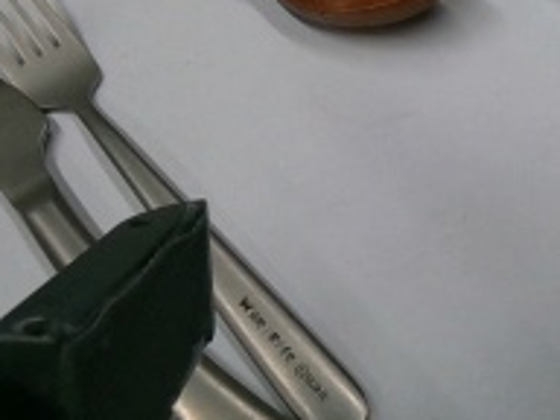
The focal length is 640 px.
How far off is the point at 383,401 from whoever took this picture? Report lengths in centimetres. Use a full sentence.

The z-distance from the camera to the point at 383,401 is 12.5 centimetres.

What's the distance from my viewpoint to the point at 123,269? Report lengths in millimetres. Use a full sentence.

The point at 123,269 is at a depth of 70 millimetres.

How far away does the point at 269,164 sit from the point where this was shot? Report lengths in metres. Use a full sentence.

From the viewpoint of this photo, the point at 269,164 is 0.170 metres away.

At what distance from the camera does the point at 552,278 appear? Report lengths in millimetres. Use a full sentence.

The estimated depth of the point at 552,278 from the camera is 131 millimetres.

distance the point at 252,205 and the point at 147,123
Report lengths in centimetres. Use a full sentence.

Going straight from the point at 252,205 to the point at 147,123 covers 4.6 centimetres.

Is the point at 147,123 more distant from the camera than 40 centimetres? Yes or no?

no

